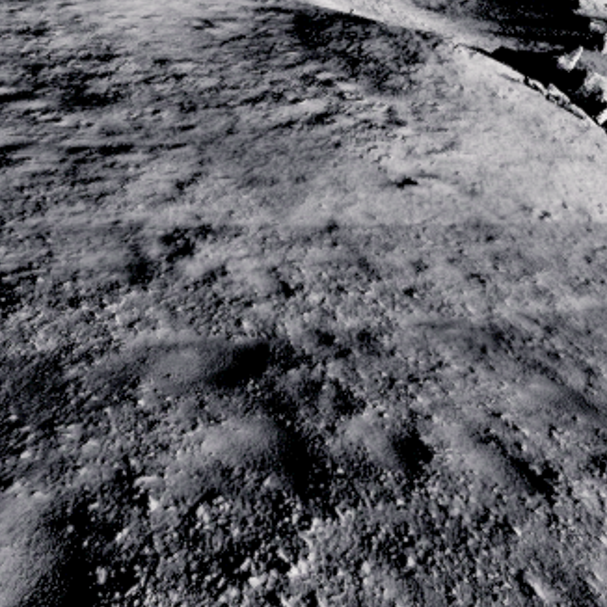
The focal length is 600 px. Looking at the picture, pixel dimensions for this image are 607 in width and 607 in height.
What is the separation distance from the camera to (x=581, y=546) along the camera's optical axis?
507cm

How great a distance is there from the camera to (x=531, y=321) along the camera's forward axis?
10160mm

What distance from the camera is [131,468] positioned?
445cm

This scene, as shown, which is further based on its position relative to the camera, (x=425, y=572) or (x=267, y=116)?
(x=267, y=116)

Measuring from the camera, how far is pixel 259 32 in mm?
28408

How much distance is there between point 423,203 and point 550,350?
6.38 metres

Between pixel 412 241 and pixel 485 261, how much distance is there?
1.40m

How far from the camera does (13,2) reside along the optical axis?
2412cm

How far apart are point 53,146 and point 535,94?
24.0m

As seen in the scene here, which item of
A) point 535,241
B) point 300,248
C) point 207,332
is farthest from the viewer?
point 535,241

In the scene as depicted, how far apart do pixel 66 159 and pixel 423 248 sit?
7512 mm

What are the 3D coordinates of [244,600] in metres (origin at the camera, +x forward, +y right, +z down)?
(3.65, -0.37, 1.77)

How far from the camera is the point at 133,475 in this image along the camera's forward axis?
172 inches

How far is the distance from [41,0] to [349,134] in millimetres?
17525

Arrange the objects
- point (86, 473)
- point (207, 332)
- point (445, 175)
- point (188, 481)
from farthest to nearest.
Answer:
point (445, 175) → point (207, 332) → point (188, 481) → point (86, 473)

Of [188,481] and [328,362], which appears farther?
[328,362]

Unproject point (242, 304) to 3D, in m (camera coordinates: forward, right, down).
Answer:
(8.02, -0.85, 0.00)

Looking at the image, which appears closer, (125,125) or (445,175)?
(125,125)

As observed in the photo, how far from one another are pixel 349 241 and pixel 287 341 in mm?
4454

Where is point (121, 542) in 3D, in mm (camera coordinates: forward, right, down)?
(3753, -1172, 1521)

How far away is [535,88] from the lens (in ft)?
97.7

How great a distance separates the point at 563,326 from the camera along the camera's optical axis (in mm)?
10220

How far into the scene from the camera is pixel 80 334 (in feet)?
20.8
